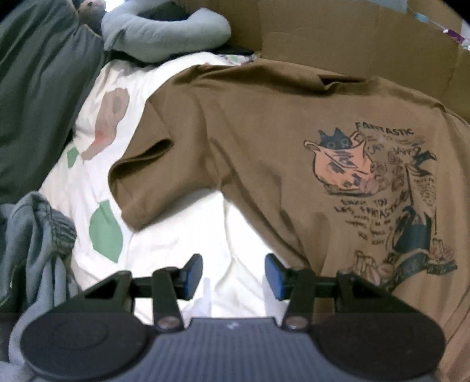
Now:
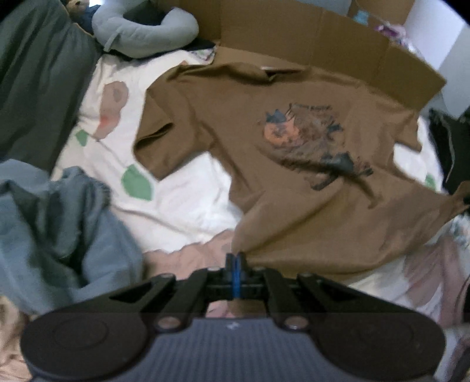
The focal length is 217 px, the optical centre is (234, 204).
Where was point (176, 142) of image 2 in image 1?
[167, 171]
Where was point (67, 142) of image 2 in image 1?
[58, 162]
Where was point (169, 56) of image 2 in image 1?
[187, 58]
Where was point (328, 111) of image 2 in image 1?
[409, 136]
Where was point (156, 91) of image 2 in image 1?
[158, 97]
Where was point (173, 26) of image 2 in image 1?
[193, 22]
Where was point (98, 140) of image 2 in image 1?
[84, 162]
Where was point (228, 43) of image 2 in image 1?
[271, 54]
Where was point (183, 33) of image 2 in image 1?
[207, 31]
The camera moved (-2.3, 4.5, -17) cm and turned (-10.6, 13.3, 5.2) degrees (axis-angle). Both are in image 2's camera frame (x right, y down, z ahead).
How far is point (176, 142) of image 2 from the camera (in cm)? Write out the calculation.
Match in image 1: (167, 171)
Lens distortion: small
With the camera's turn undone = (167, 171) rotated by (10.6, -13.3, -5.2) degrees = (96, 132)
Shift in x = 96 - 176 = -80 px
Pixels from centre = 96 - 234 = -138 px
Depth = (focal length × move right - pixels from centre × move ahead) / shift = (217 × (-2.3) - (-138) × (-17)) / (-80) = (-499.1 - 2346) / (-80) = -2845.1 / (-80) = 35.6 cm
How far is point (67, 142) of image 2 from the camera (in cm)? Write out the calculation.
Match in image 1: (58, 162)
Lens distortion: too large to triangulate
Depth by eye ≈ 36.7 cm
